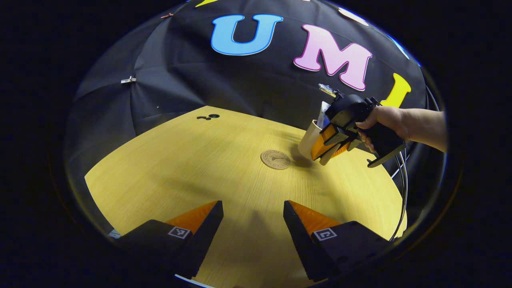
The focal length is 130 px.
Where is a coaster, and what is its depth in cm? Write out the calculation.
Location: (274, 158)
Opposite edges: (261, 156), (289, 163)
Span in pixels = √((289 − 261)² + (163 − 156)²) = 29 px
Real span ≈ 8.3 cm
Distance = focal length × real span ÷ span in pixels = 130 × 8.3 ÷ 29 = 37.2 cm
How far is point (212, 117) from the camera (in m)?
0.53
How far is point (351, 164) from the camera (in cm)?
41.0
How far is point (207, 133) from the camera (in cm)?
41.2
